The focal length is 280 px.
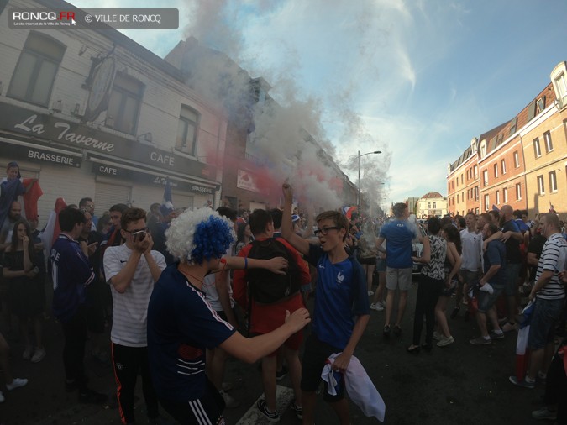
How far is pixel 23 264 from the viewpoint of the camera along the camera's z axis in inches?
152

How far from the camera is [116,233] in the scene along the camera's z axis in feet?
11.9

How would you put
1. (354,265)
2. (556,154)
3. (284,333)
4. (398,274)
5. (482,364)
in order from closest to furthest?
1. (284,333)
2. (354,265)
3. (482,364)
4. (398,274)
5. (556,154)

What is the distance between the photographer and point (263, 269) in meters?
2.73

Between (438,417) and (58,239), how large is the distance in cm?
441

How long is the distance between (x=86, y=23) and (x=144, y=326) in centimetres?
954

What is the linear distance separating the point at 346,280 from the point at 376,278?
6.92m

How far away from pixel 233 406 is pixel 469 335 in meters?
4.20

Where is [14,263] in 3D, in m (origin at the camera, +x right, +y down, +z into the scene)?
(-3.74, 0.71, 3.86)

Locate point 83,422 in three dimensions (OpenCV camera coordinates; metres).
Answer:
(-1.93, 2.03, 2.69)

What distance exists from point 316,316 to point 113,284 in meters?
1.77

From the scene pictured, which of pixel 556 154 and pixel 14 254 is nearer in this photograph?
pixel 14 254

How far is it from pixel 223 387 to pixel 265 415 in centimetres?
67

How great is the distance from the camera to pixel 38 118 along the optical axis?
715 centimetres

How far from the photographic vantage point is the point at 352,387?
2.11 m

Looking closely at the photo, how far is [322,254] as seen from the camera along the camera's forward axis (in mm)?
2637

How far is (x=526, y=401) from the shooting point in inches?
119

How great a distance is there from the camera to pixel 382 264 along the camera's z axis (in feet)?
20.0

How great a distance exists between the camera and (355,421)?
9.08 feet

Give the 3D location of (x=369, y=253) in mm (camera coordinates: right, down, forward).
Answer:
(2179, 1036, 7066)

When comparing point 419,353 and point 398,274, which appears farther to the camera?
point 398,274

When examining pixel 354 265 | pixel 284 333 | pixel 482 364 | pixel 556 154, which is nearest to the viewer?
pixel 284 333

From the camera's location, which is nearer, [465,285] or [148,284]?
[148,284]
